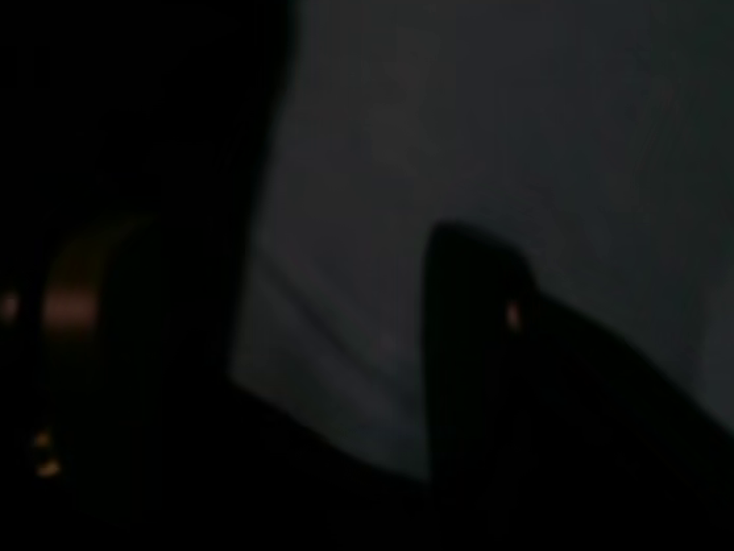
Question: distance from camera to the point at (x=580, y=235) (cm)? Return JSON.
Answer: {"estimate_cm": 13.4}

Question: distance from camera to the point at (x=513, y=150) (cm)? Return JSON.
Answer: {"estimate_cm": 13.8}

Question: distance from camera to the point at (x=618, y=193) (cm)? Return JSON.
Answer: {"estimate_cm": 13.4}

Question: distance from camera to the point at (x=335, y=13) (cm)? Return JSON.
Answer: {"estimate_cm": 14.4}

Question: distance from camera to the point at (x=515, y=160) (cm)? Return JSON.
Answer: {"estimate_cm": 13.7}

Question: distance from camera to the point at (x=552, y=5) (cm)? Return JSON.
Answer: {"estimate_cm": 13.9}

